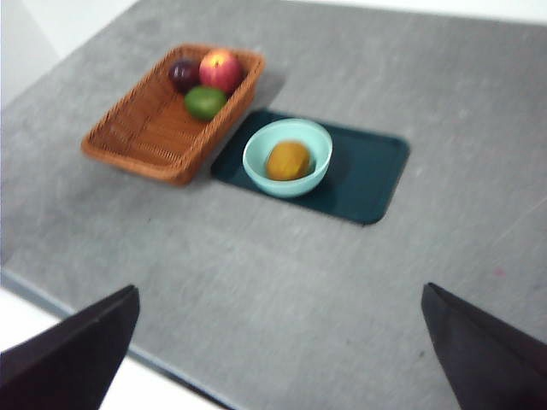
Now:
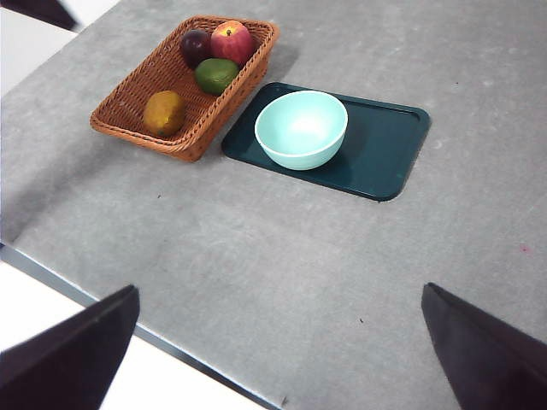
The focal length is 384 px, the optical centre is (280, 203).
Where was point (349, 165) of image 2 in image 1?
[334, 191]
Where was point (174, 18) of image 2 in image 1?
[163, 42]
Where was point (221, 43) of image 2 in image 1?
[210, 73]
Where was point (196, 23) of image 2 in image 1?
[184, 52]
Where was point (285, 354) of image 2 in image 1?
[275, 376]
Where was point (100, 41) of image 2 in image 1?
[89, 64]
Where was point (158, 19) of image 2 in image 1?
[147, 43]
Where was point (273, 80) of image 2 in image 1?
[260, 107]
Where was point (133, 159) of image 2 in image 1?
[124, 183]
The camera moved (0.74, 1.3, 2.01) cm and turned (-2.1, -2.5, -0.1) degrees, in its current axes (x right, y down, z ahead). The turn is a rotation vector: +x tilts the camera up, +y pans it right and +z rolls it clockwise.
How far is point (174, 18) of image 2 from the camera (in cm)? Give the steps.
Match in image 1: (163, 42)
Lens distortion: small
Corrected for the turn = (163, 42) rotated by (2.1, 2.5, 0.1) degrees = (180, 27)
Parallax in y = 27 − 18 = 9 px, too small to triangulate
Estimated depth ≈ 82.5 cm
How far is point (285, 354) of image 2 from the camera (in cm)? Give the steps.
Match in image 1: (275, 376)
Lens distortion: small
Corrected for the turn = (275, 376) rotated by (2.1, 2.5, 0.1) degrees = (291, 359)
Parallax in x = 291 − 285 = 6 px, too small to triangulate
Estimated depth ≈ 38.9 cm
